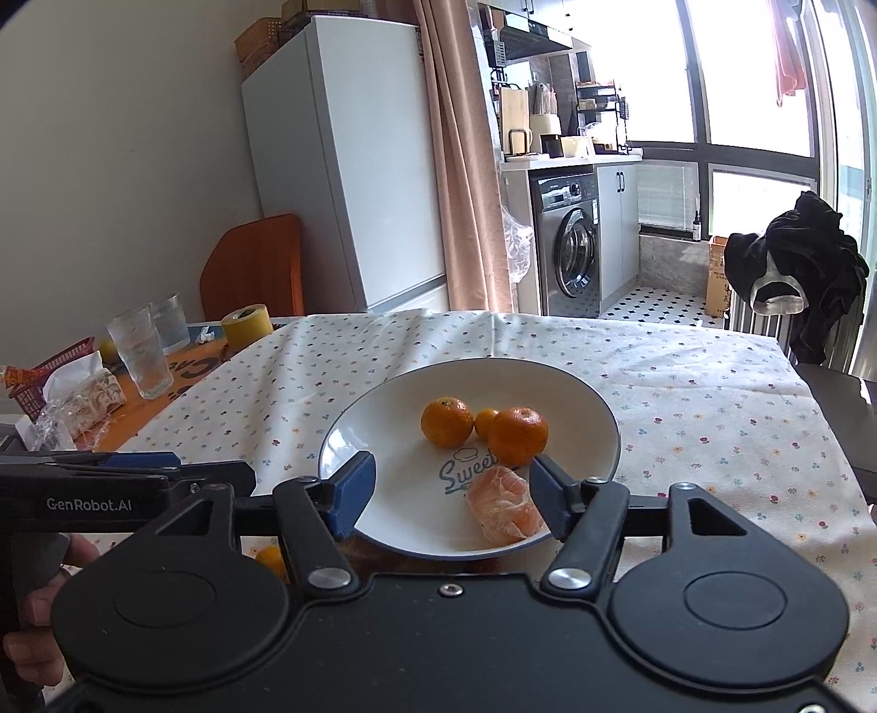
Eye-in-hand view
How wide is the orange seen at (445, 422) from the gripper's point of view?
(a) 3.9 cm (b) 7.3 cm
(a) 3.9 cm
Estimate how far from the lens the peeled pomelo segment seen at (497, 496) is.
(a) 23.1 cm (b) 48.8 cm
(a) 23.1 cm
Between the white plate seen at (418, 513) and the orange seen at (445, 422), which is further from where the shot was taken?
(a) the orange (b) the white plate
(a) the orange
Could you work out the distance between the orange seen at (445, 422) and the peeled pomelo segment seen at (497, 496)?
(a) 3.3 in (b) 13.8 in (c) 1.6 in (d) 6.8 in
(a) 3.3 in
